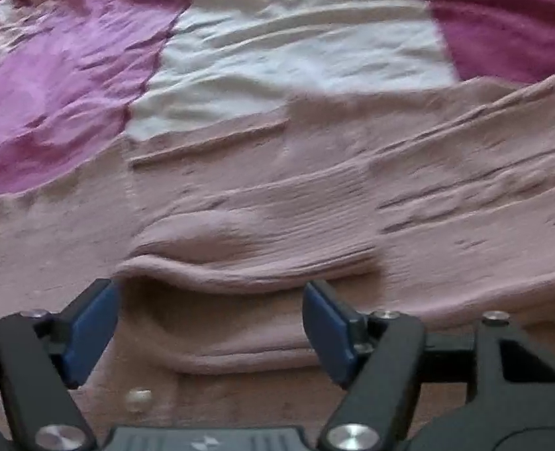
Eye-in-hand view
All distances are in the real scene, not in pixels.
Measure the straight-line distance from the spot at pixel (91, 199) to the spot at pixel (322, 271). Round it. 8 inches
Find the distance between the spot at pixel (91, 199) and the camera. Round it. 14 inches
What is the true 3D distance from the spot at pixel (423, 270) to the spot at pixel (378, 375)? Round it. 6 inches
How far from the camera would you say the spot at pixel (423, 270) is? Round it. 9 inches
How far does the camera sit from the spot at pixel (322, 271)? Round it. 9 inches
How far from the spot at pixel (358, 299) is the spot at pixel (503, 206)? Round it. 3 inches
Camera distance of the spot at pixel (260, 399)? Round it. 8 inches
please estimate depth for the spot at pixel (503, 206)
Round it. 9 inches
